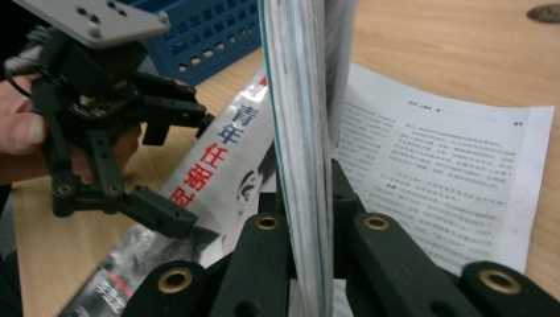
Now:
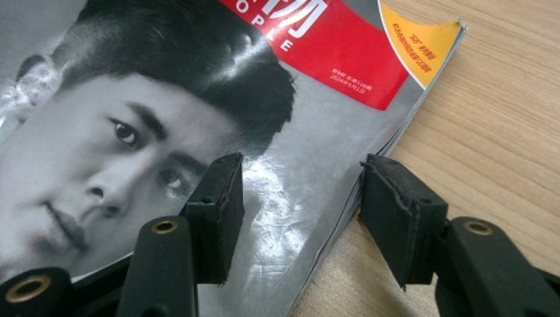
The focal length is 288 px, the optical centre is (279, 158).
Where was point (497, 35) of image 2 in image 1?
[555, 134]
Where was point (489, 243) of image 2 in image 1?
on the gripper
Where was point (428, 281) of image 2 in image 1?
on the gripper
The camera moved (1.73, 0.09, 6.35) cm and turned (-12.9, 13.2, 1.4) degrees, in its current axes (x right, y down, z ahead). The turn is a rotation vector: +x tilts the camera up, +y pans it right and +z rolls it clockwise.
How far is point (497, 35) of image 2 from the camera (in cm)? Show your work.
In image 1: (555, 134)
Lens distortion: small
Without the rotation = (555, 134) rotated by (12.9, -13.2, -1.4) degrees = (456, 71)
Shift in x = 456 − 497 = -41 px
Pixels from centre = 456 − 279 = 177 px
Depth = (focal length × move right − pixels from centre × move ahead) / shift = (288 × 1.73 − 177 × 6.35) / (-41) = (498.24 − 1123.95) / (-41) = -625.71 / (-41) = 15.3 cm
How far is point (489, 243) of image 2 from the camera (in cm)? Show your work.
In image 1: it moves with the camera, so can't triangulate
Estimated depth ≈ 5.8 cm
